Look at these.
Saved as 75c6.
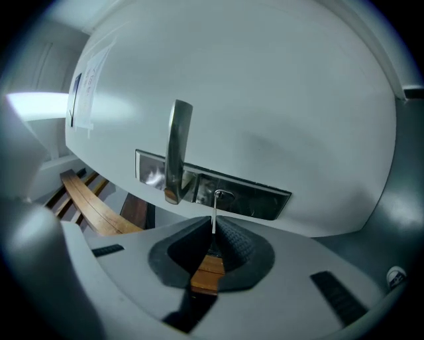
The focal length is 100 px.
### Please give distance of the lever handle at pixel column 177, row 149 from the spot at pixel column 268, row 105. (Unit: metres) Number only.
0.151

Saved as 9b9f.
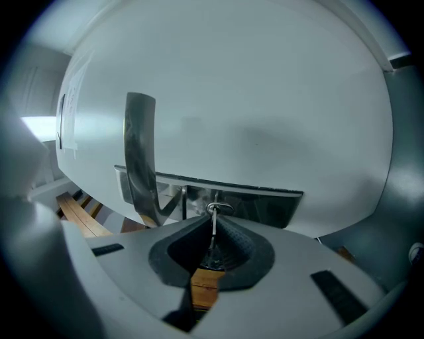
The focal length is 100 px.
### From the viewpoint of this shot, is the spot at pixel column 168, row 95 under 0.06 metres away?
no

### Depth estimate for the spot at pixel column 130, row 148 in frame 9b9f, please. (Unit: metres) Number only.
0.063

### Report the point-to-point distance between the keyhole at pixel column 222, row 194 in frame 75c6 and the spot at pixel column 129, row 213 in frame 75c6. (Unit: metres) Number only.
0.828

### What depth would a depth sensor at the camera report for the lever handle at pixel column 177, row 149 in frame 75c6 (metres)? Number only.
0.107

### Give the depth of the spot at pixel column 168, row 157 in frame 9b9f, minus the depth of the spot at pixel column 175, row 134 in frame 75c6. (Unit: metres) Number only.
0.033

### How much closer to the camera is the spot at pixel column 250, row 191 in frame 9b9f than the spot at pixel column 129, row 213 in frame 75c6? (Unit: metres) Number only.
0.464

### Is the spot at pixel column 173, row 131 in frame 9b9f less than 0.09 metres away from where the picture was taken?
no

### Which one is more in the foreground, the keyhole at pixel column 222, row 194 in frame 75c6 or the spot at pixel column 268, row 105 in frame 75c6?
spot at pixel column 268, row 105 in frame 75c6

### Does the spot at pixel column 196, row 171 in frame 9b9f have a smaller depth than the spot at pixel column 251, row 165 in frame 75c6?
yes

